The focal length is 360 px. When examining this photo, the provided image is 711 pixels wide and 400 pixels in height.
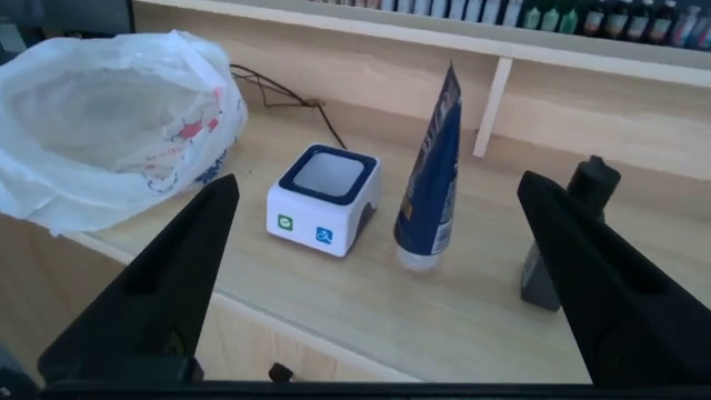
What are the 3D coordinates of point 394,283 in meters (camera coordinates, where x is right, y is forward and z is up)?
(0.042, 0.365, -0.085)

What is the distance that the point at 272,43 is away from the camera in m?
0.731

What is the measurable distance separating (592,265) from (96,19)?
0.911 metres

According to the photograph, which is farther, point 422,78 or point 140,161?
point 422,78

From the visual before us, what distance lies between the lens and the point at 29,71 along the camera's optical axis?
0.444m

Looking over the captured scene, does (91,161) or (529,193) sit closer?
(529,193)

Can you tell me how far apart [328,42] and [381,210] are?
38.5cm

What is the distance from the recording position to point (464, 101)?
0.636 metres

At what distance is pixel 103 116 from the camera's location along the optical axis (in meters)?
0.560

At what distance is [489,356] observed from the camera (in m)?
0.309

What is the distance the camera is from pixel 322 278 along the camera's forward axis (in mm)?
366

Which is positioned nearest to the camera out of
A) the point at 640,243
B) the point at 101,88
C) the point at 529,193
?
the point at 529,193

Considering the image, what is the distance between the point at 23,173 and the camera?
1.295 ft

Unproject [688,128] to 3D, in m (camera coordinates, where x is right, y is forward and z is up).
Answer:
(0.465, 0.505, 0.097)

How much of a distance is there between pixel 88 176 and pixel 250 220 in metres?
0.197

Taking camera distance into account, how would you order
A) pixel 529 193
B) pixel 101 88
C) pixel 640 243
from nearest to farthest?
pixel 529 193, pixel 640 243, pixel 101 88

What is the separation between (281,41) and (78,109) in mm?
367

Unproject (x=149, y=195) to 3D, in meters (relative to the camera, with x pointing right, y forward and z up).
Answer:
(-0.236, 0.425, 0.004)

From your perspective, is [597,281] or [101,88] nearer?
[597,281]

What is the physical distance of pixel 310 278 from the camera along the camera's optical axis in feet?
1.197

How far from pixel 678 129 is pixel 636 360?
60.8cm

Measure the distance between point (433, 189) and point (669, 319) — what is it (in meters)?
0.238

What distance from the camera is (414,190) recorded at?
0.320 m
